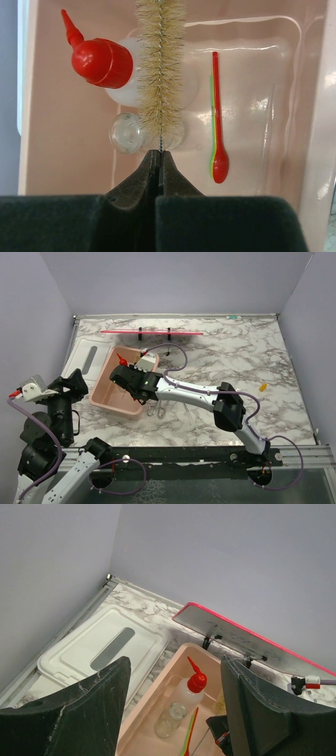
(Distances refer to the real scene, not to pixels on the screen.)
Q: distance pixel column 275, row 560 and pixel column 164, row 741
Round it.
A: 59 cm
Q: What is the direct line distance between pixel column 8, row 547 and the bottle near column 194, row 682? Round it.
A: 37 cm
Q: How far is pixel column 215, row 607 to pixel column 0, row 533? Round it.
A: 64 cm
